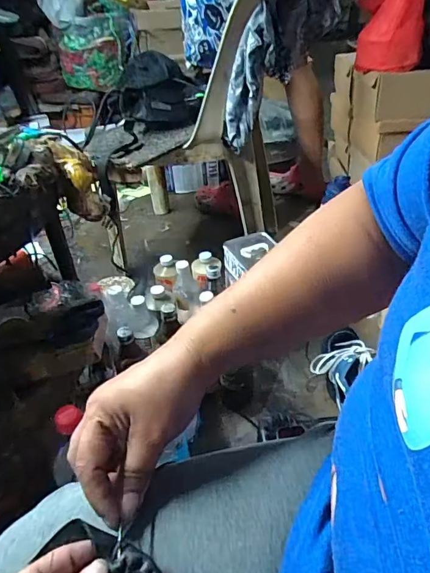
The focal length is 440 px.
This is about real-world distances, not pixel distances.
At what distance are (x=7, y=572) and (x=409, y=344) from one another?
301mm

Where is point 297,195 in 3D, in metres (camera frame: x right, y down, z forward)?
(0.305, -0.340, 1.603)

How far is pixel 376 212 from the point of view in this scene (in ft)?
1.025

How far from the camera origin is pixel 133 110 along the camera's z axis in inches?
39.13

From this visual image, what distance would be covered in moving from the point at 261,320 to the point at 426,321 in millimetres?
156

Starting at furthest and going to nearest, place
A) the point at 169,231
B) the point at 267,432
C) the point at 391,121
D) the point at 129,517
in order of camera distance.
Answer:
1. the point at 169,231
2. the point at 391,121
3. the point at 267,432
4. the point at 129,517

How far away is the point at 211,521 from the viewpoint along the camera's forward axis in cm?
29.6

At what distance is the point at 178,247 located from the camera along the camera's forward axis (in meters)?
1.398

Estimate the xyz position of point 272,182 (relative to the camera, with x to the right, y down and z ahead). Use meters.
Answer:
(0.212, -0.387, 1.601)

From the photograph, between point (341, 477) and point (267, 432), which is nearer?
point (341, 477)

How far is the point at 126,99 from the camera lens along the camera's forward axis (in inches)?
38.63

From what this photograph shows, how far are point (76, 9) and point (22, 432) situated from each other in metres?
1.588

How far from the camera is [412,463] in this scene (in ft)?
0.513

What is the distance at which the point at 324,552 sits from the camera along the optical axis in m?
0.238

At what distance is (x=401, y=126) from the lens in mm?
1014

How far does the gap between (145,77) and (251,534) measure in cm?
97.8

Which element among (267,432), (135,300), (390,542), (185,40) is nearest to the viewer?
(390,542)

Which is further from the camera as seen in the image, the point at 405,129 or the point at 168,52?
the point at 168,52

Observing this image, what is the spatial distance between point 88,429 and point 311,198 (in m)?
1.468

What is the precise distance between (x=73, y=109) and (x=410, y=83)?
132.5 cm

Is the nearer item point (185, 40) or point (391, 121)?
point (391, 121)

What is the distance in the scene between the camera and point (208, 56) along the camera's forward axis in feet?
3.896

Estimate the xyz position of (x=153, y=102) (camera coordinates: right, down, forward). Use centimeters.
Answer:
(-14.2, -42.4, 99.0)
